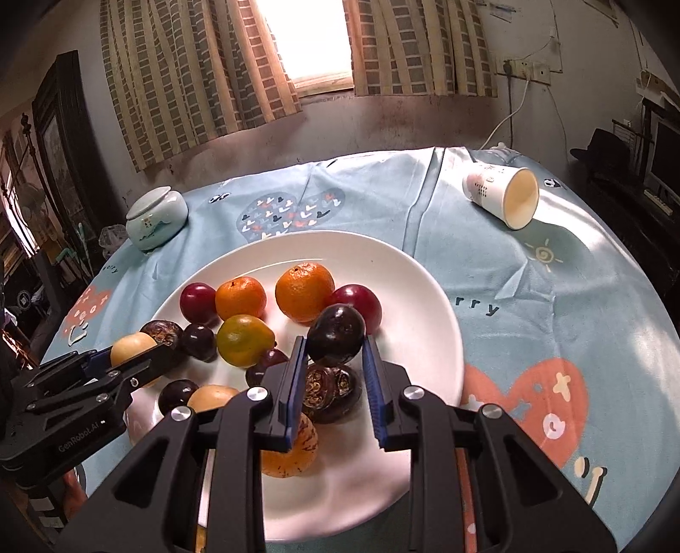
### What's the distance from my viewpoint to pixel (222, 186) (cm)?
Approximately 52.8 cm

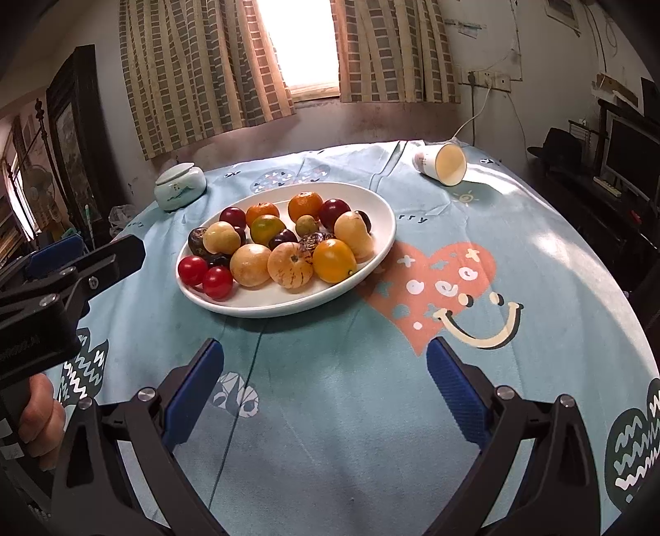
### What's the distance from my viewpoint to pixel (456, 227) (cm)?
Approximately 27.4 cm

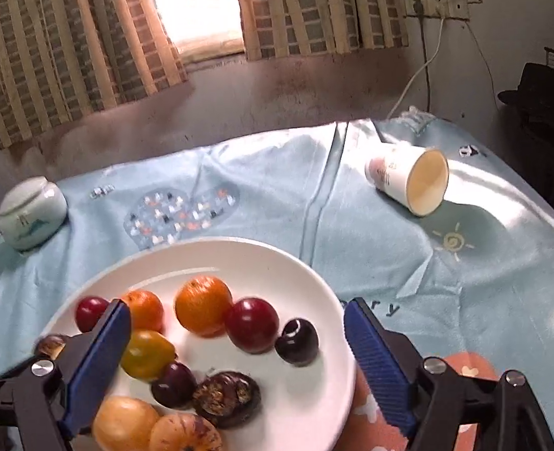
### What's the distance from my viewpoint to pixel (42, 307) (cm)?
Approximately 28.6 cm

